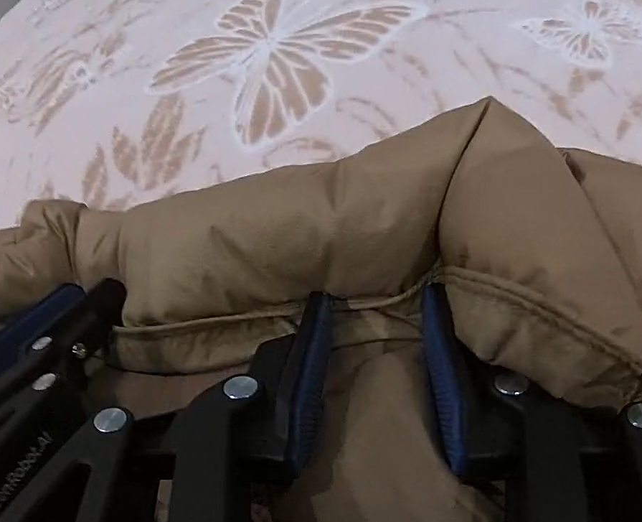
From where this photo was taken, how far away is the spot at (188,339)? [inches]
4.9 in.

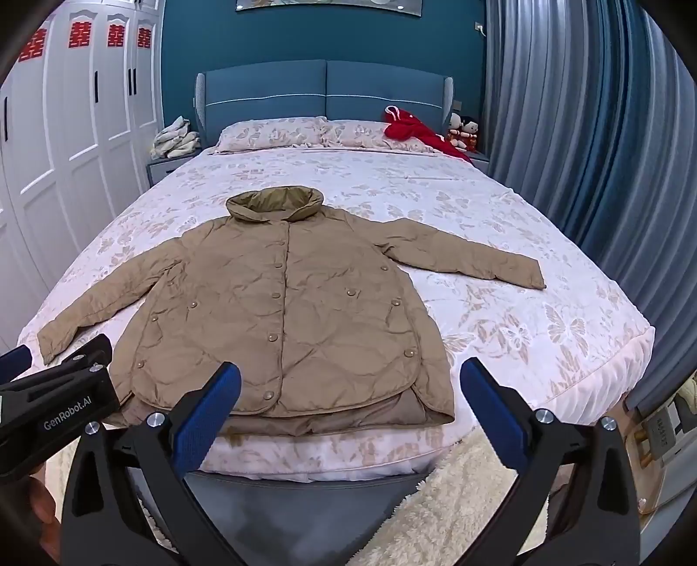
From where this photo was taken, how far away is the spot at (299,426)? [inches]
10.0 in.

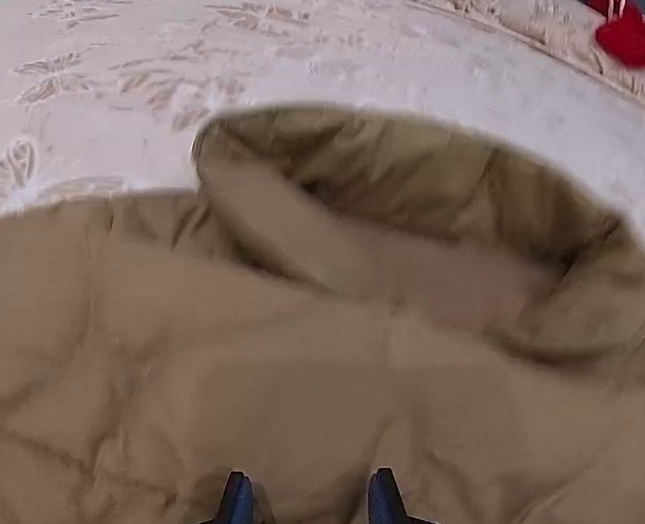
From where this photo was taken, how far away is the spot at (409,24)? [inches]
29.3 in.

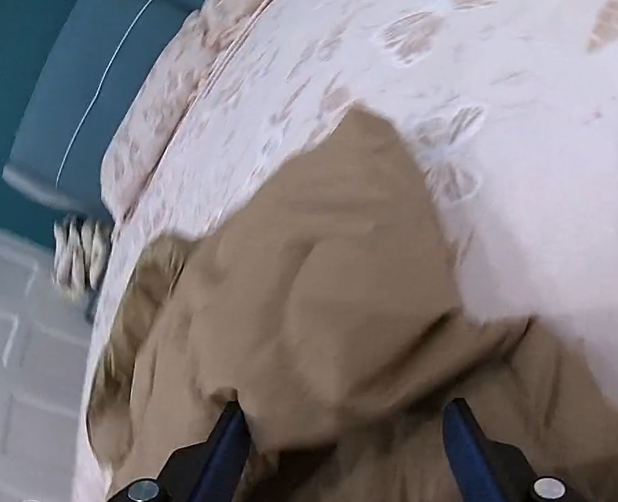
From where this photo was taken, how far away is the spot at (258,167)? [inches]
16.2 in.

